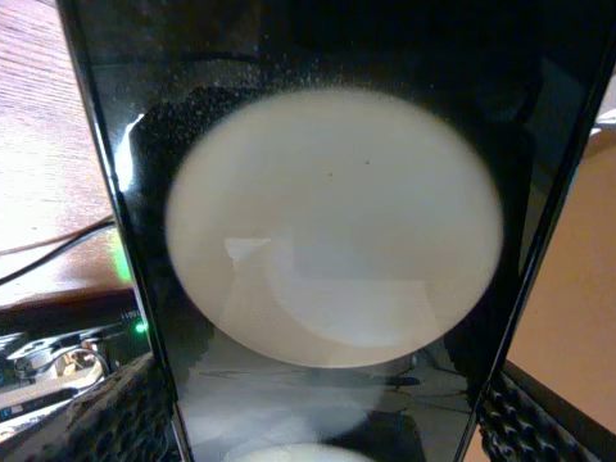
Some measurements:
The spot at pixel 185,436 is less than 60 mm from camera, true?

no

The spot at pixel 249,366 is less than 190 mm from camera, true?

yes

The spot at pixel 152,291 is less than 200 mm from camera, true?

yes

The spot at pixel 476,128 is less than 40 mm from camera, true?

no

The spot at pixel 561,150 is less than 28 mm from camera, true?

no

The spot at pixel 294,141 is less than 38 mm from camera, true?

no

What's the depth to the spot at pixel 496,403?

approx. 86 mm

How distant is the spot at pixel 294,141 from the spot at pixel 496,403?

approx. 69 mm

